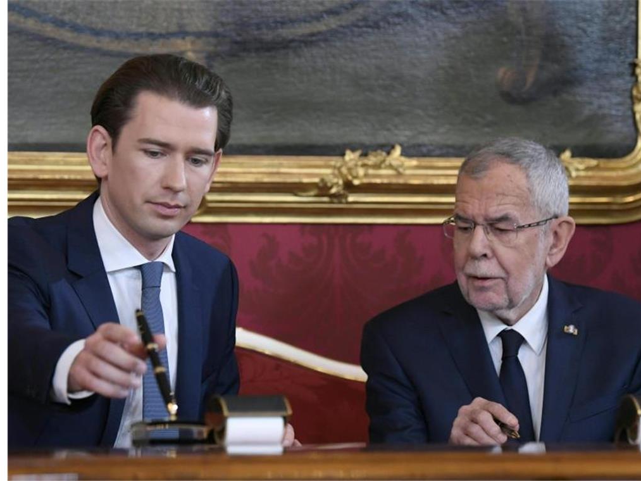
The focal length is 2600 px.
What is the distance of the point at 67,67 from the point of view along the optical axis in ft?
26.6

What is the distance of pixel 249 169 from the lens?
8.16 metres

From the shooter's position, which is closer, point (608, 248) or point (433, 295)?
point (433, 295)

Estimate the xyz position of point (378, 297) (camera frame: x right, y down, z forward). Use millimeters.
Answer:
(188, 187, 8476)

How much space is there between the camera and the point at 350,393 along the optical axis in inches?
326

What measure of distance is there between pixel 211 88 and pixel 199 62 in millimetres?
1670

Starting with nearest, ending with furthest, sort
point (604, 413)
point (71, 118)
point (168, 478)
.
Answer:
1. point (168, 478)
2. point (604, 413)
3. point (71, 118)

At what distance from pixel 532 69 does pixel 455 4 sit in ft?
1.09

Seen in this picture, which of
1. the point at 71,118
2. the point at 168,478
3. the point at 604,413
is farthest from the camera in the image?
the point at 71,118

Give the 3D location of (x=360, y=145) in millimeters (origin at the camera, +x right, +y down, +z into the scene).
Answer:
(128, -304, 8351)

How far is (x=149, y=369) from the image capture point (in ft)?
20.5

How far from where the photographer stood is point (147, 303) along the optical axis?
6365 mm

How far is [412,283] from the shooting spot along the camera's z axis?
27.8ft

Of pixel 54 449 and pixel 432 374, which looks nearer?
pixel 54 449

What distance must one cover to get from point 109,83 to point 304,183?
1.71 metres

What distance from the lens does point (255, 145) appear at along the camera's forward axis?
8243 mm

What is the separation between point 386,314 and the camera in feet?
23.3

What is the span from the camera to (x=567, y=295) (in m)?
7.14

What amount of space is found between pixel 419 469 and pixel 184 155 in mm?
2201

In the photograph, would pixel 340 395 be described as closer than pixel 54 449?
No

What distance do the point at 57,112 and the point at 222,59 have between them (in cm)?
56

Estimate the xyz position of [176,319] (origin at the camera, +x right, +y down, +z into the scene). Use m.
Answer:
(-0.36, 0.20, 6.54)

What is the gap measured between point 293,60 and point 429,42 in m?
0.47
